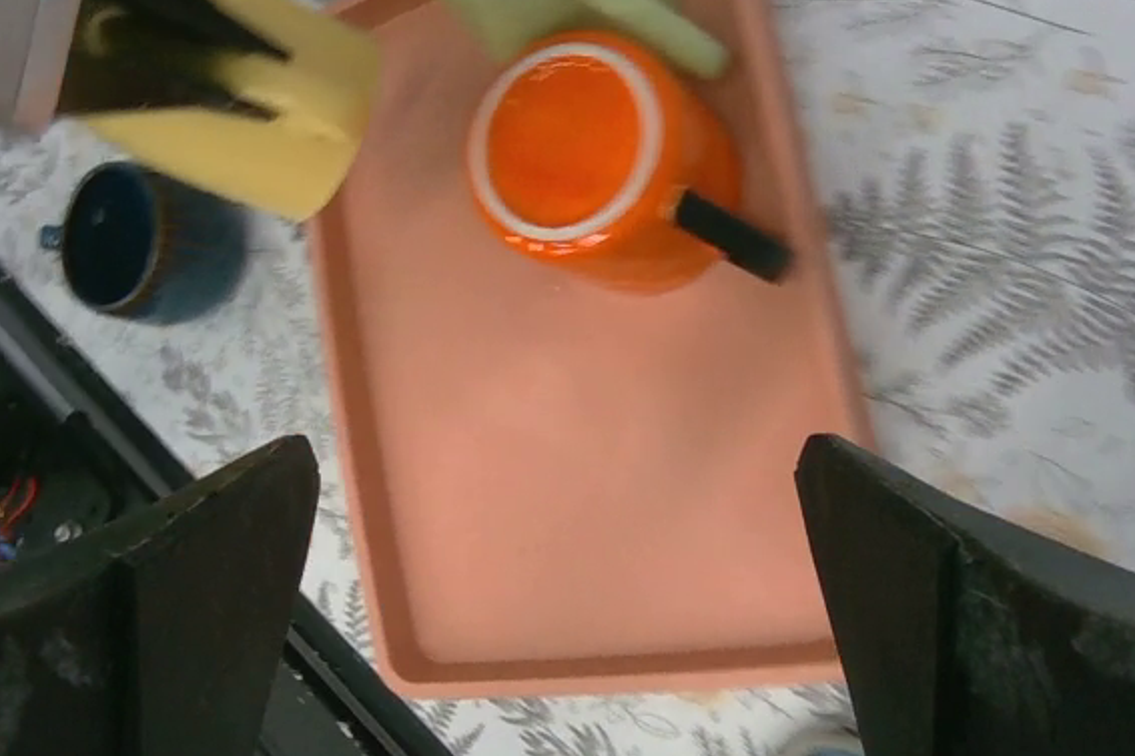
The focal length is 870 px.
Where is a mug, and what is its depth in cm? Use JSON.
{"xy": [604, 169], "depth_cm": 29.6}
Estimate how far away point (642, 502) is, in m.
0.37
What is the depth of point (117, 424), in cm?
52.1
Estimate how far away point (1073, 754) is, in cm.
7.0
